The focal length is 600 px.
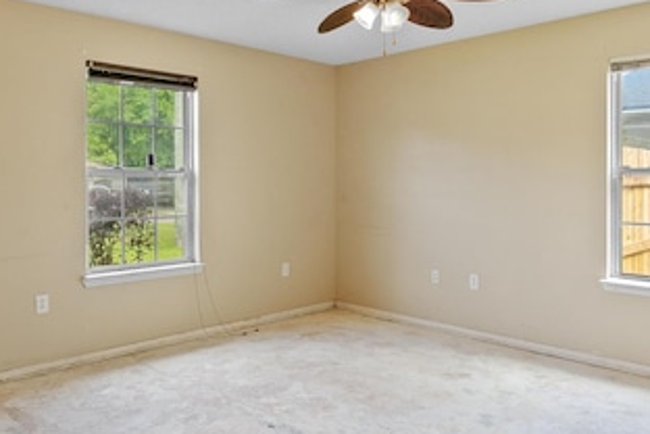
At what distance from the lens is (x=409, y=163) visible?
5.07 meters

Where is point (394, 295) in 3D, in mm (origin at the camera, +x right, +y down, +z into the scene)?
(600, 655, 5269)

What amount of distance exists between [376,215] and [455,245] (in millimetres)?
855

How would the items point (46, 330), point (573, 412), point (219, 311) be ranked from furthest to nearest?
point (219, 311), point (46, 330), point (573, 412)

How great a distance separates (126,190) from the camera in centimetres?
432

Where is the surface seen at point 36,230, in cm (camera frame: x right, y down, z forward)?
(-182, 7, 383)

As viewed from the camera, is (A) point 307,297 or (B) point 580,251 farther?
(A) point 307,297

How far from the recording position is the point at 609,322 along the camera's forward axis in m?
3.97

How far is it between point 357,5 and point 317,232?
9.68ft

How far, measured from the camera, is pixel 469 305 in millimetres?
4725

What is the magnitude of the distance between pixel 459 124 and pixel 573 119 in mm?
893

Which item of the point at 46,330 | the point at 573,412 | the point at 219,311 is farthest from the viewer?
the point at 219,311

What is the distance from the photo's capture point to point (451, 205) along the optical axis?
4797 mm

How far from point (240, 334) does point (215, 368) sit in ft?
2.73

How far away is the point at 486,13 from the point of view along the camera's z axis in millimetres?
3887

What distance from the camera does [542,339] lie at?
4308 mm

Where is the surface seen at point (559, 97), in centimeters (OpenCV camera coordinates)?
(161, -83, 410)

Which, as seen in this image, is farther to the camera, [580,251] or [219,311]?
[219,311]

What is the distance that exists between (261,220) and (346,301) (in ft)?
3.91

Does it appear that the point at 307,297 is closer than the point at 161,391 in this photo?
No

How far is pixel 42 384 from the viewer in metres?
3.66

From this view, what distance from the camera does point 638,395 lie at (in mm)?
3483

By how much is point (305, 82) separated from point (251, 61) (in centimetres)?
62
